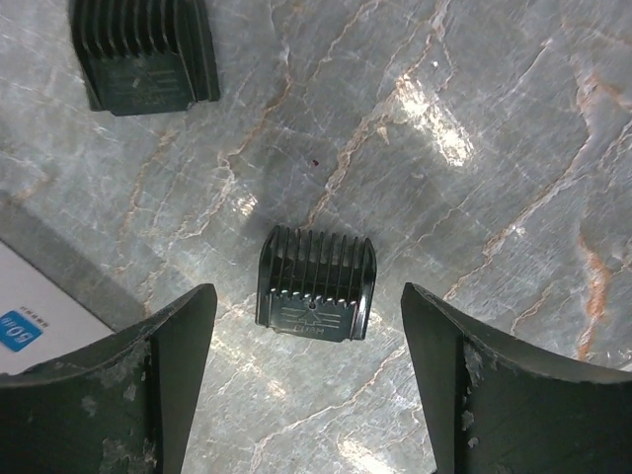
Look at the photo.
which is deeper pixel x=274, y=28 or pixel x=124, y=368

It would be pixel x=274, y=28.

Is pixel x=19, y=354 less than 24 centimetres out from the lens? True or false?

True

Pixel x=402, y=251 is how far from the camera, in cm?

Pixel x=402, y=251 sits about 16.3 centimetres away.

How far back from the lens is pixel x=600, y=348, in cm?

That's 17.0 centimetres.

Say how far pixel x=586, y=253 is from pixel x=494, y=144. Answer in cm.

Somewhere around 6.1 centimetres.

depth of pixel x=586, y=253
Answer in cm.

Somewhere near 15.6 centimetres.

